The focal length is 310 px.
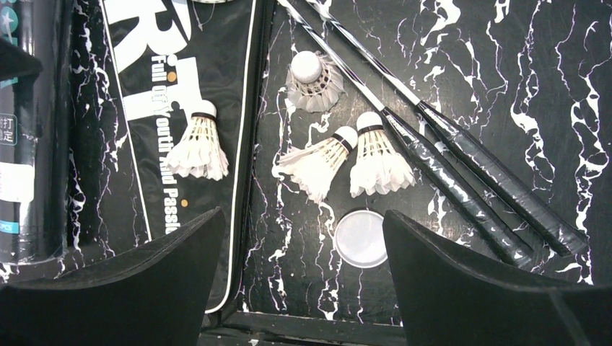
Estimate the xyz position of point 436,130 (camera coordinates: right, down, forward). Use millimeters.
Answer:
(132, -47, 314)

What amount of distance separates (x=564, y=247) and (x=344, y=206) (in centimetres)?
21.9

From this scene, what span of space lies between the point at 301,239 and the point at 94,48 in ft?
1.16

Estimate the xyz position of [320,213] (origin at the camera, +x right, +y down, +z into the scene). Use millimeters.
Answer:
(17, 43, 361)

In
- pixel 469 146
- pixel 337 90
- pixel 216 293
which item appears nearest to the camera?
pixel 469 146

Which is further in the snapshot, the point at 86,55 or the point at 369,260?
the point at 86,55

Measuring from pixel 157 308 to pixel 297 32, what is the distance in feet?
1.08

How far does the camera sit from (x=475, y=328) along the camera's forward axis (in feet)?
0.23

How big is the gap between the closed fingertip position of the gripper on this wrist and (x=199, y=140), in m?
0.21

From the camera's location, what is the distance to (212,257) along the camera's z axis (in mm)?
133

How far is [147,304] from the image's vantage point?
7.9 centimetres

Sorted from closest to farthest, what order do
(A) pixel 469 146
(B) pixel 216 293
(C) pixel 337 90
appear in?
(A) pixel 469 146, (C) pixel 337 90, (B) pixel 216 293

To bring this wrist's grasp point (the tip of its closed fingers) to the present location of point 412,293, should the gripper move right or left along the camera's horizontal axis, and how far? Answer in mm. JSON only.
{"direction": "right", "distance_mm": 39}

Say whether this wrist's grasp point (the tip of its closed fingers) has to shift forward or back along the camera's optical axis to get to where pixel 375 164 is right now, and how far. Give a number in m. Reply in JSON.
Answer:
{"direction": "forward", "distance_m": 0.146}

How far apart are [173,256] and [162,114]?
12.45 inches

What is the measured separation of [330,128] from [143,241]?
0.28m

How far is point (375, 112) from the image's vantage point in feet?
1.11

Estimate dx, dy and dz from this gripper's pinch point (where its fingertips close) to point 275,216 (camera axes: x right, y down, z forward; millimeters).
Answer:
(-35, 28, 221)

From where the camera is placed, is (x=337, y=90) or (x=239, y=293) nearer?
(x=337, y=90)

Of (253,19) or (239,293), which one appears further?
(239,293)

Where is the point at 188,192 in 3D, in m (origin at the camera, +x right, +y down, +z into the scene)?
(-0.141, 0.020, 0.372)

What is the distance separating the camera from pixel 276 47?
35.1cm

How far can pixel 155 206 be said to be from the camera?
1.248ft

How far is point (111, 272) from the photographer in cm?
7.5

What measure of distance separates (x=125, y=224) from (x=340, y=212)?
0.28m

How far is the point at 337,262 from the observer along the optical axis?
1.191ft

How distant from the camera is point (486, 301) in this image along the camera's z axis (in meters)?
0.07
